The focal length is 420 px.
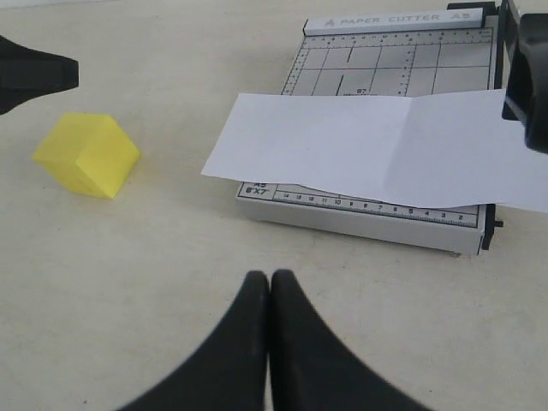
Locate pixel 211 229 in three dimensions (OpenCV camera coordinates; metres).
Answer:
(-0.051, 0.041, 0.371)

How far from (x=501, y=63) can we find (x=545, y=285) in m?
0.173

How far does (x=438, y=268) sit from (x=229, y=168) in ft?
0.580

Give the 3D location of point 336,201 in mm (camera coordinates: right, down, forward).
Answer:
(49, 14, 306)

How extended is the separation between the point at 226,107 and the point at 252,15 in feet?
0.562

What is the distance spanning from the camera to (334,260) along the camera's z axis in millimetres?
319

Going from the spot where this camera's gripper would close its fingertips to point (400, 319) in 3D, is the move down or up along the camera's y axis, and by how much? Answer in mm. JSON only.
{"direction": "down", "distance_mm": 57}

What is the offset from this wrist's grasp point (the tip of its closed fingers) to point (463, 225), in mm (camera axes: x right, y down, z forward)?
(122, -7, 148)

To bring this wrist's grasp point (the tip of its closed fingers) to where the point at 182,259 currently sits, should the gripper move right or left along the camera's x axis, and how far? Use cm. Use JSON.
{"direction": "left", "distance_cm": 7.4}

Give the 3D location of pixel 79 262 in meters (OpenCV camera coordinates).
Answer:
(-0.175, 0.074, 0.392)

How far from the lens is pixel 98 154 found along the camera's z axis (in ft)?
1.336

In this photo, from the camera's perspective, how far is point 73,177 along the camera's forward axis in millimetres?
414

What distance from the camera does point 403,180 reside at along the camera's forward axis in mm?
299

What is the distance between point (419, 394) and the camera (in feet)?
0.831

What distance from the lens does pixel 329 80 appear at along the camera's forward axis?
0.387 metres

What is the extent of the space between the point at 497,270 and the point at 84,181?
36.2cm

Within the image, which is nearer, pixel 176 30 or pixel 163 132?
pixel 163 132

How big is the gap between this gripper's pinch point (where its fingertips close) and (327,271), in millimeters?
203

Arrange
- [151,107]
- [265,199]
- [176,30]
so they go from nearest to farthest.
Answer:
[265,199]
[151,107]
[176,30]

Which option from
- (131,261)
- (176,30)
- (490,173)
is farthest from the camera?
(176,30)

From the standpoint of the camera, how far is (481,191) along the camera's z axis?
0.887ft

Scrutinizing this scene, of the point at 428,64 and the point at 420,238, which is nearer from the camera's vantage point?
the point at 420,238

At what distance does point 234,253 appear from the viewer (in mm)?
349

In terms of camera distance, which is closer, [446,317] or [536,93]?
[536,93]

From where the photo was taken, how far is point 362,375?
0.229 ft

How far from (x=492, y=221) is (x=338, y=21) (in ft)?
0.820

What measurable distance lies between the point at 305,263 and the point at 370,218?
6.5 centimetres
